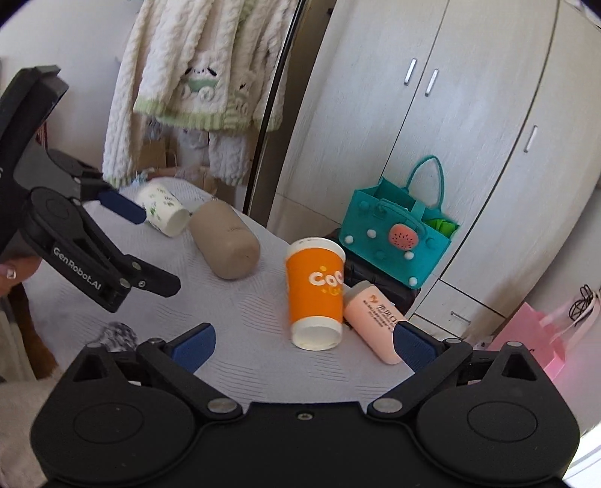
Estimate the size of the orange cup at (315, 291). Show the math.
Actual size ~ 15.4 cm
Edge pixels: (315, 237), (315, 351)
Apparent size = 351 - 237 = 114 px
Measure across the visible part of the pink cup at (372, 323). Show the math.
Actual size ~ 6.1 cm
Edge pixels: (359, 335), (393, 305)
Apparent size = sqrt((393 - 359)**2 + (335 - 305)**2) = 45 px
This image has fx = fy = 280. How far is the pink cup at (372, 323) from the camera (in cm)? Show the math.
Depth = focal length * actual size / apparent size = 280 * 6.1 / 45 = 38.0 cm
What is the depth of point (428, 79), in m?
0.66
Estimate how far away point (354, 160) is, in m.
0.89
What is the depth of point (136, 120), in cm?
80.1
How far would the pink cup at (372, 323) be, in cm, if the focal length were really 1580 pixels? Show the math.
Depth = focal length * actual size / apparent size = 1580 * 6.1 / 45 = 214.2 cm
